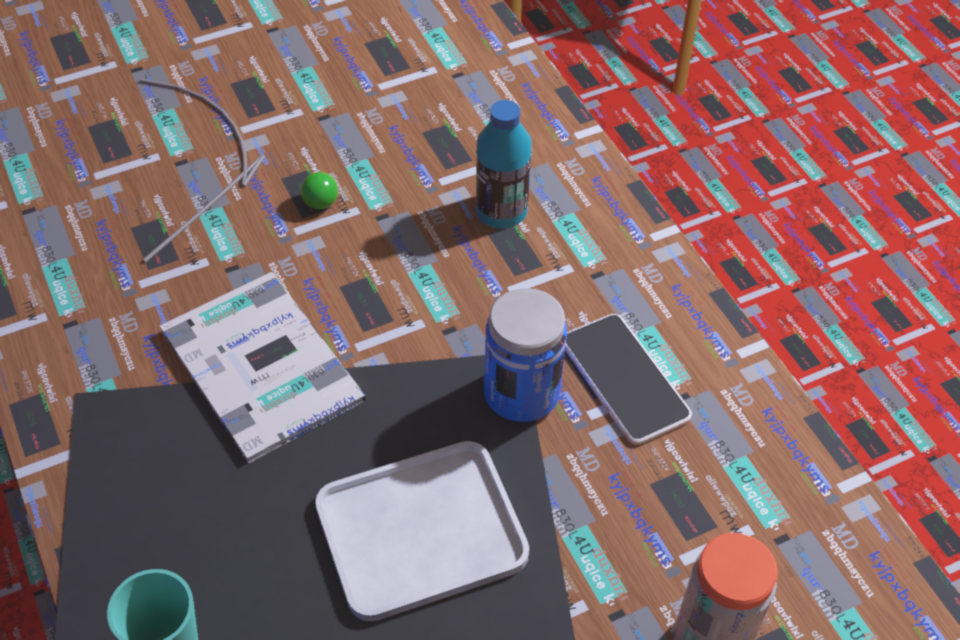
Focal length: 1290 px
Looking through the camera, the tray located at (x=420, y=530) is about 115 cm away.
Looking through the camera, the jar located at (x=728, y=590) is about 97 cm away.
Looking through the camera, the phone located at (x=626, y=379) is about 125 cm away.
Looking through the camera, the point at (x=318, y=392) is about 123 cm away.
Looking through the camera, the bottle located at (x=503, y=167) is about 131 cm away.
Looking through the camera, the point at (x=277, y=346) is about 126 cm away.
